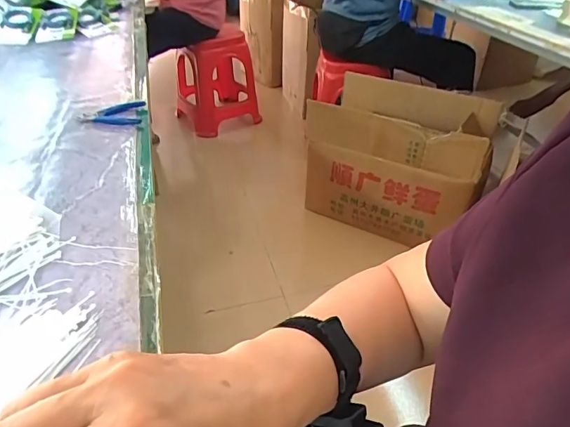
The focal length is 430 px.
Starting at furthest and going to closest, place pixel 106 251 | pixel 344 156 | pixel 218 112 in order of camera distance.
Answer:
pixel 218 112, pixel 344 156, pixel 106 251

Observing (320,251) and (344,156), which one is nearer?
(344,156)

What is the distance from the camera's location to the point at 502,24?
4.674ft

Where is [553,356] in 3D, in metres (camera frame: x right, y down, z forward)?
(0.119, 0.064, 0.192)

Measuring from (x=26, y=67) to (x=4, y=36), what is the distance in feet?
0.648

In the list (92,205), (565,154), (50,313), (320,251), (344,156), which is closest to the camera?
(565,154)

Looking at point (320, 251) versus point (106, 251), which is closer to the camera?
point (106, 251)

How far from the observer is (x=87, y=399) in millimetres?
164

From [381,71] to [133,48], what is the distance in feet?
3.364

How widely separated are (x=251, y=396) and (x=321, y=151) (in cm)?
134.6

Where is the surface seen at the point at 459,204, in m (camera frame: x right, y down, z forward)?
(0.573, -0.029, 1.419)

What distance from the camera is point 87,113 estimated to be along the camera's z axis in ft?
2.542

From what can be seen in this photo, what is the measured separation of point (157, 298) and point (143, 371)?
292 millimetres

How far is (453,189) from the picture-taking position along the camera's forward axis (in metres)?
1.399

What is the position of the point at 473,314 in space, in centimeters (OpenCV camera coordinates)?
(10.2, 5.5, 23.4)

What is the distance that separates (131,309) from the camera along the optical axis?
1.427 ft

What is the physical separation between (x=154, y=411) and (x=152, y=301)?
0.301 metres

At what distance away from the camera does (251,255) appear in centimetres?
201.3

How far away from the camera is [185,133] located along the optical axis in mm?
2485

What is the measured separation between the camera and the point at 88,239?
0.520 meters

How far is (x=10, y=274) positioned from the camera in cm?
46.5

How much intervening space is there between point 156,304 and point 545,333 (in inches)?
14.17

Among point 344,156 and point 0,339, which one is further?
point 344,156
